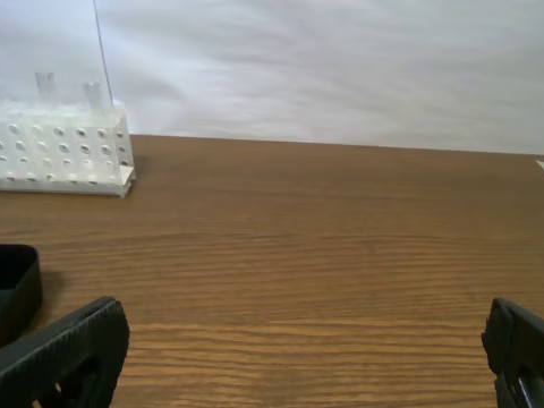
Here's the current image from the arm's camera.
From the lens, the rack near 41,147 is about 42.8 centimeters away.
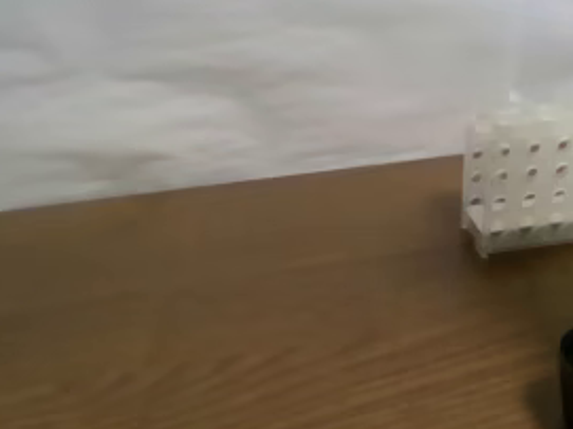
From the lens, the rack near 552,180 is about 46.8 centimeters away.
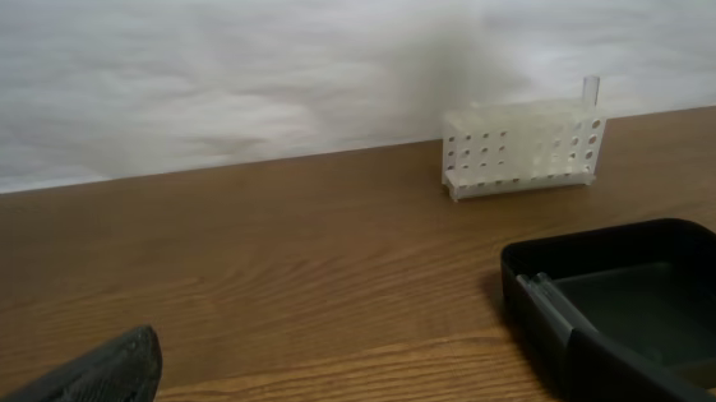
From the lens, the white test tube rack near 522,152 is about 47.8 centimeters away.
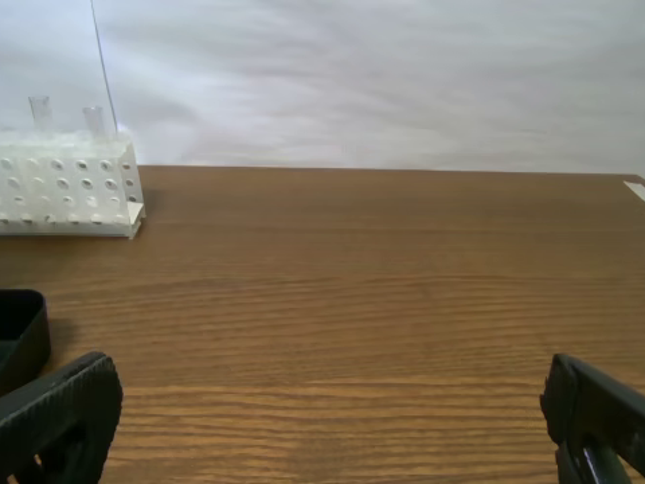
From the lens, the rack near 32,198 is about 42.5 centimeters away.
